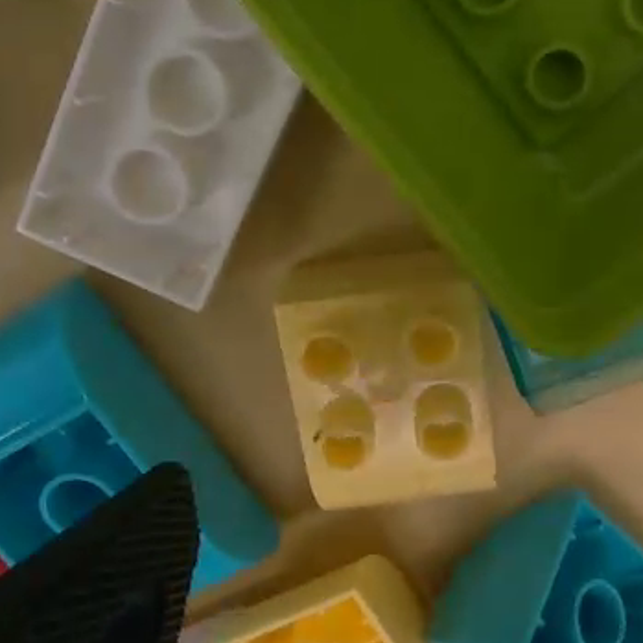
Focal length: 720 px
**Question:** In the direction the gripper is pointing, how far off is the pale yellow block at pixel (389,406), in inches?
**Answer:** Roughly 1.0 inches ahead of the tips.

